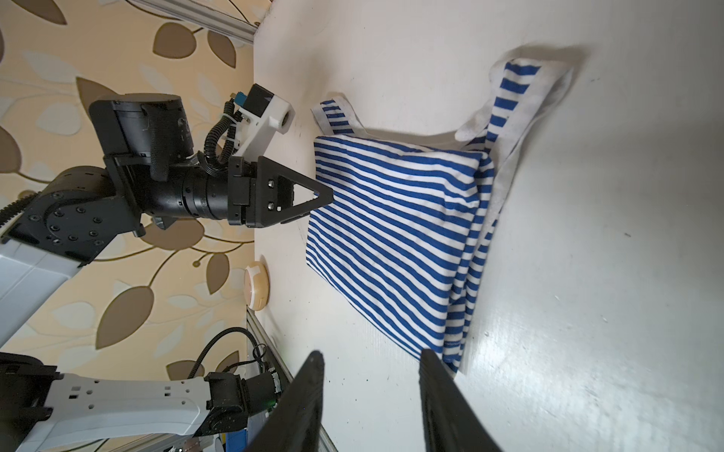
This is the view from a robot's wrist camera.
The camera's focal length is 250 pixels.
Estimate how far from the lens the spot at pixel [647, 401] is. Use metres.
0.120 m.
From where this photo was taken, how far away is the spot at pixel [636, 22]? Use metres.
0.118 m.
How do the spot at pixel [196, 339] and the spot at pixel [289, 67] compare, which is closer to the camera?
The spot at pixel [289, 67].
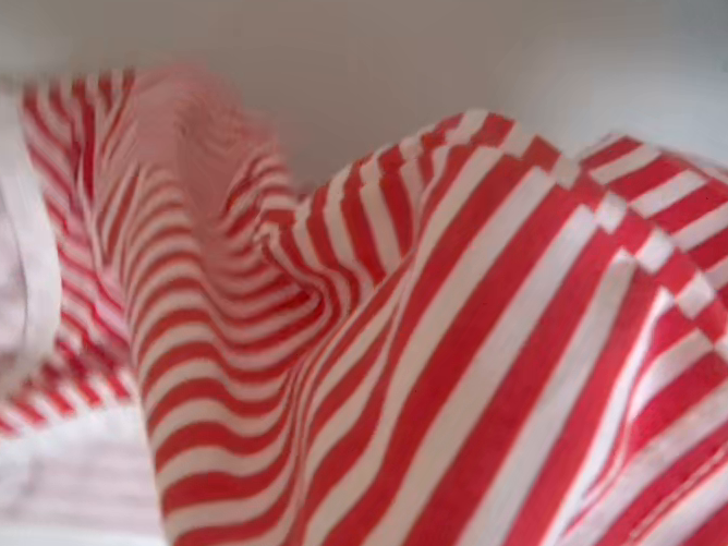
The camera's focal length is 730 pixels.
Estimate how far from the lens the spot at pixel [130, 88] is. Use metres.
0.311 m.
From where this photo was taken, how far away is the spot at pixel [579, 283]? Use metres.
0.106 m.
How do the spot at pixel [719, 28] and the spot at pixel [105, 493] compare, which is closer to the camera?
The spot at pixel [105, 493].
